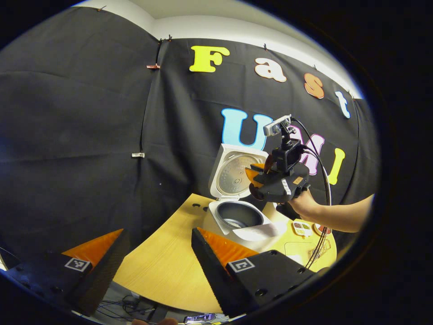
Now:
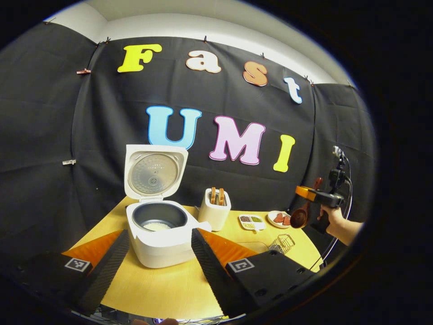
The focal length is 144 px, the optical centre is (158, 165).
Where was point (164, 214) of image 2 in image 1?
[238, 214]
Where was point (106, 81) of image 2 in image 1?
[178, 78]
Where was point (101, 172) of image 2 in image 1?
[168, 168]
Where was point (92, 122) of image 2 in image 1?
[165, 118]
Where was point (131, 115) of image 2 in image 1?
[205, 115]
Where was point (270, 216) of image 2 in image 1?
[316, 224]
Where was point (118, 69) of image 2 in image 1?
[190, 68]
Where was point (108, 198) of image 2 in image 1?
[170, 195]
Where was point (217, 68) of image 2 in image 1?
[283, 78]
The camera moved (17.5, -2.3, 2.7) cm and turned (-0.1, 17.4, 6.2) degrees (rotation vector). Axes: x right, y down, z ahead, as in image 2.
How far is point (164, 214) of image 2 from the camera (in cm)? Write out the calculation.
Match in image 1: (238, 214)
Lens distortion: too large to triangulate
Depth ≈ 58.8 cm
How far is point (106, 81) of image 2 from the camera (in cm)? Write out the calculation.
Match in image 1: (178, 78)
Lens distortion: too large to triangulate
Depth ≈ 79.8 cm
